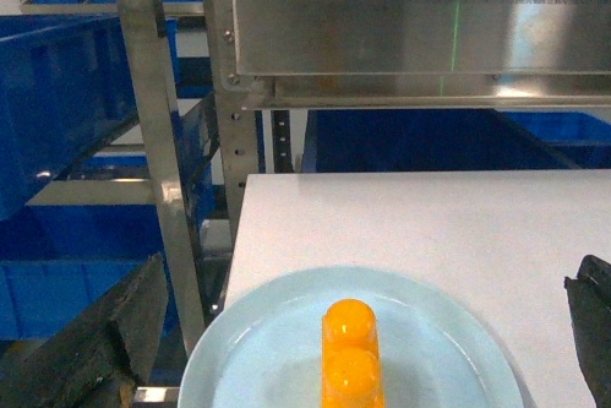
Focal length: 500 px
To be in line with the pale blue plate, the fingertips should slide 0.046 m left.
The gap from the gripper tips to the yellow block is around 0.146 m.
To be level with the pale blue plate, the gripper must still advance 0.111 m.
